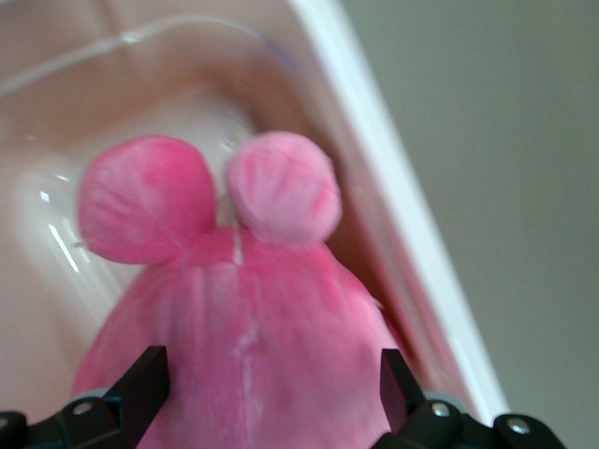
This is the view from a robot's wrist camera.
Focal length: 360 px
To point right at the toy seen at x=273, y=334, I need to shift 0.1 centimetres to the left and 1.3 centimetres up.
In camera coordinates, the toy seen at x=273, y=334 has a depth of 15.7 centimetres.
